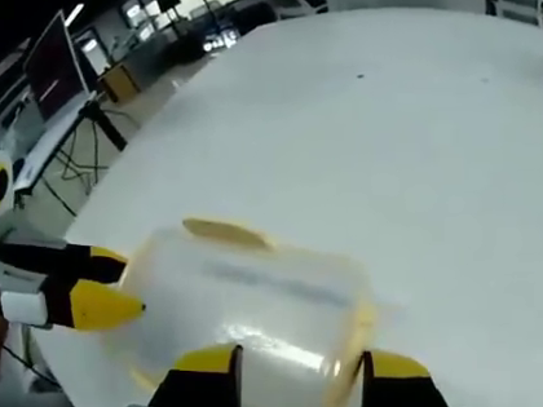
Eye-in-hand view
spatial distance the surface at x=383, y=341 to the surface at x=476, y=54 (centimeters): 52.6
range to the surface at x=468, y=190 (centimeters): 20.2
the surface at x=176, y=39 or the surface at x=476, y=54 farther away: surface at x=176, y=39
camera depth of the surface at x=382, y=124 (centimeters): 29.5
viewer distance to the surface at x=232, y=10 (centimeters): 373.6
the surface at x=383, y=341 camera range (centimeters): 15.7
